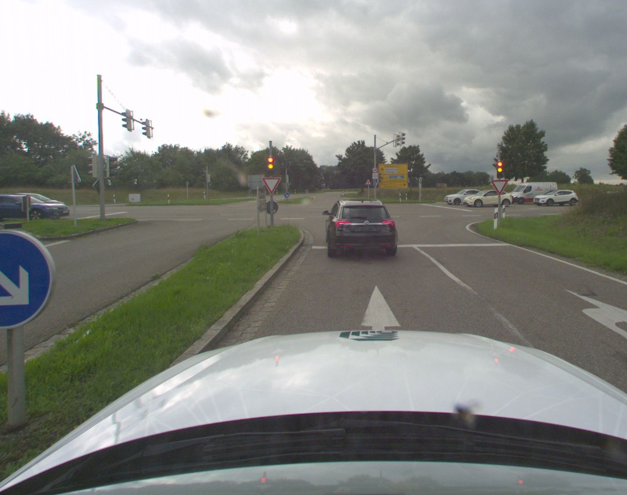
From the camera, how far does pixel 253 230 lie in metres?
15.3

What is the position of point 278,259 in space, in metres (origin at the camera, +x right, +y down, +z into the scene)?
(-0.72, 0.24, 8.13)

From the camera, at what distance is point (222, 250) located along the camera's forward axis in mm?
8921

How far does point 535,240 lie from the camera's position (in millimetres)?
10643

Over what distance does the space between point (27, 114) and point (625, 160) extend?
92.9 metres

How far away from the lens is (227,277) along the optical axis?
645cm

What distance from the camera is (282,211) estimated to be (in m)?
27.8

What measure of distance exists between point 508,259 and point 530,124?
4849 cm

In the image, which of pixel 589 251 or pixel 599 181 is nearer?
pixel 589 251

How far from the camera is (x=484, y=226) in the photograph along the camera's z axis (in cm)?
1460

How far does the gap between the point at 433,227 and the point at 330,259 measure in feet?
29.5

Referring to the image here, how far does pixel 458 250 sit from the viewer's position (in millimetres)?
9624

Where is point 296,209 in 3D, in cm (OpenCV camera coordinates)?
(-133, -327, 3043)

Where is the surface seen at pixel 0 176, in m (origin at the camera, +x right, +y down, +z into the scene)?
(-42.33, -10.13, 54.51)

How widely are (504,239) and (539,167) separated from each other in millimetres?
42292

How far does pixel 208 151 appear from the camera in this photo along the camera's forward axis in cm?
8198

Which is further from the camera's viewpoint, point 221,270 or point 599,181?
point 599,181

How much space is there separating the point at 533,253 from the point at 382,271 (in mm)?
4564

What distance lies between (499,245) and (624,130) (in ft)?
187

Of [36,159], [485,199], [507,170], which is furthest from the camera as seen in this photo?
[36,159]

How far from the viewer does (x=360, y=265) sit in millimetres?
8008

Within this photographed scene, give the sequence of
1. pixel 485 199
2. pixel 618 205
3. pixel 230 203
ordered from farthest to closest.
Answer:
1. pixel 230 203
2. pixel 485 199
3. pixel 618 205

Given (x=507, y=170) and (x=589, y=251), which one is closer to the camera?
(x=589, y=251)
